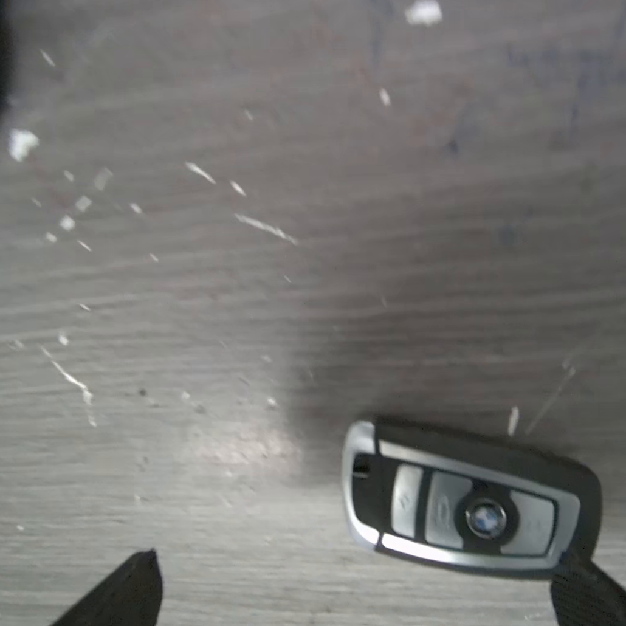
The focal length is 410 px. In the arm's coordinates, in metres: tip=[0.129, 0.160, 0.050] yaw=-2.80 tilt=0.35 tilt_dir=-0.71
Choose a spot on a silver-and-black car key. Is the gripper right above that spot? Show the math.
Silver-and-black car key: at (472, 513)
Spot straight below the gripper: (390, 499)
Error right in the image ≈ 0.024 m
Error up in the image ≈ -0.001 m
Image right, in the arm's axes = (cos(yaw), sin(yaw)) = (cos(-2.80), sin(-2.80)) = (-0.942, -0.335)
Image up, in the arm's axes = (-sin(yaw), cos(yaw)) = (0.335, -0.942)
Move = error right × image right + error up × image up = 0.024 × (-0.942, -0.335) + (-0.001) × (0.335, -0.942) = (-0.023, -0.007) m
New position = tip + move = (0.129, 0.160) + (-0.023, -0.007) = (0.106, 0.153) m
Length of the move = √((-0.023)² + (-0.007)²) = 0.024 m
Lined up (within 0.02 m)? 0.024 ≥ 0.02, so no
